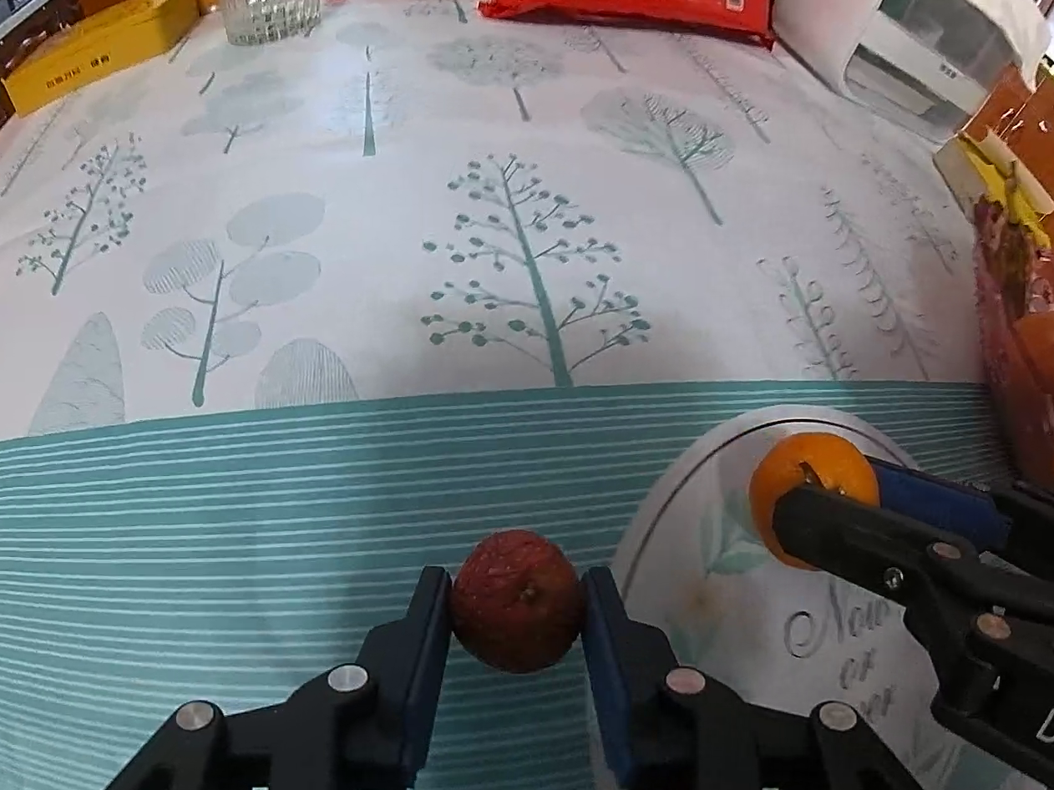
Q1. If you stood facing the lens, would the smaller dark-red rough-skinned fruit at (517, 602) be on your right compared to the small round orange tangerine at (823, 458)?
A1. yes

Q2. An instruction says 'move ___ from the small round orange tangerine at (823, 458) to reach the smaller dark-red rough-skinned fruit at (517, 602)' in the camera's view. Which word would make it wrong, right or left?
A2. right

